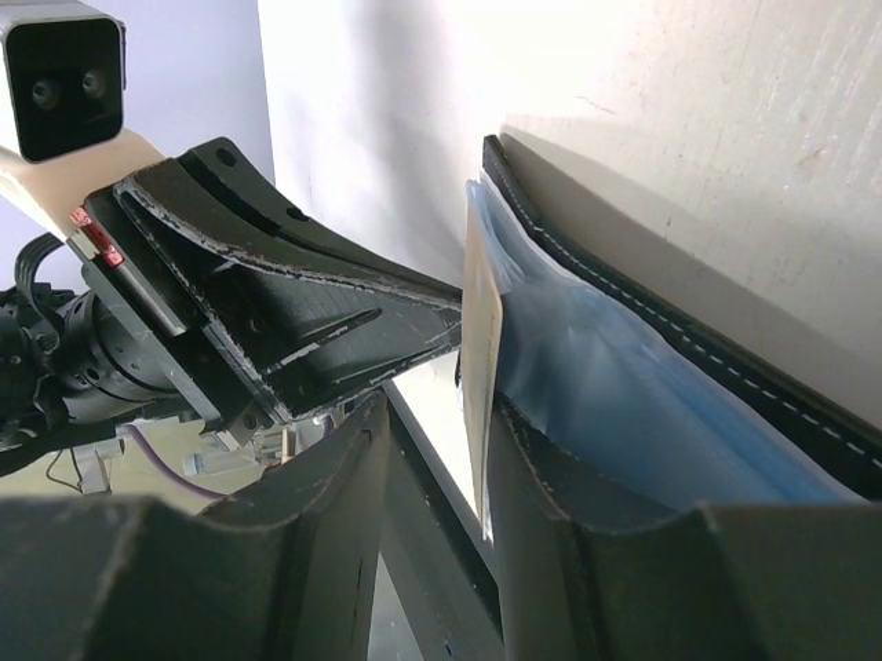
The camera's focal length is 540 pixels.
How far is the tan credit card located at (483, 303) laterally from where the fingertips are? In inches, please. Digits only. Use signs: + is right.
0.4
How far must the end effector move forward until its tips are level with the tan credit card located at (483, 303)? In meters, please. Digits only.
0.007
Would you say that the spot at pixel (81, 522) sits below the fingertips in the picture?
yes
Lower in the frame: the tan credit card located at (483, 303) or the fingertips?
the fingertips
